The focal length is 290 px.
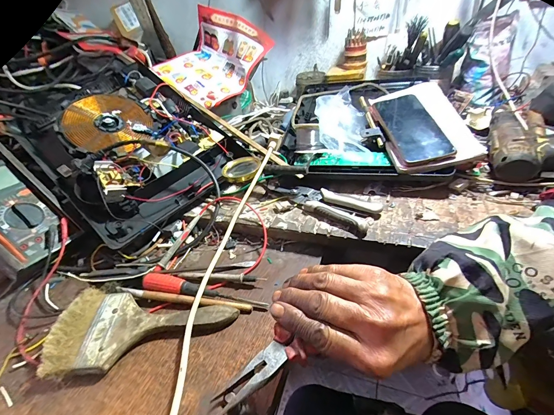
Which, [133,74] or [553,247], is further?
[133,74]

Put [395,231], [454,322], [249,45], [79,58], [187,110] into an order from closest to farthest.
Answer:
1. [454,322]
2. [395,231]
3. [187,110]
4. [249,45]
5. [79,58]

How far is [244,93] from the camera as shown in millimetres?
801

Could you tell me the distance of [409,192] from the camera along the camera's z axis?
46.6cm

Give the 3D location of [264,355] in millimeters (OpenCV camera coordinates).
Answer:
(-10, 118, 229)

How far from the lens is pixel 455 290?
0.799 ft

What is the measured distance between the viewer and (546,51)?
633 mm

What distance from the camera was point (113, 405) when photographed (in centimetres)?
27.8

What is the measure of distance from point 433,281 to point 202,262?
296 mm

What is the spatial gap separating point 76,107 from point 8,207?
20.6cm

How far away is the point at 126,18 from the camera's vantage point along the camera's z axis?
83.2 centimetres

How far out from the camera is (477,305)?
0.231 metres

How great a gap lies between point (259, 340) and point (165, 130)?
17.00 inches

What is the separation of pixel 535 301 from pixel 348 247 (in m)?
0.198

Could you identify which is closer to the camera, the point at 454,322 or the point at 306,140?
the point at 454,322

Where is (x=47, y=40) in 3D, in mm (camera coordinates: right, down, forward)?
(-626, -456, 782)

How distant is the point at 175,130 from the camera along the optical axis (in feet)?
1.802

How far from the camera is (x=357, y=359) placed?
0.212 m

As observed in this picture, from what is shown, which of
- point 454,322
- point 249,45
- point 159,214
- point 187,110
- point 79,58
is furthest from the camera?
point 79,58

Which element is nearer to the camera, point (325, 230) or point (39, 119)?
point (325, 230)

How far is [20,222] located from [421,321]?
1.730 ft

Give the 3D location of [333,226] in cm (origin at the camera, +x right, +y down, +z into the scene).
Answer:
(8.0, 2.8, 41.1)

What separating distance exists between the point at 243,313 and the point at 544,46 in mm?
815
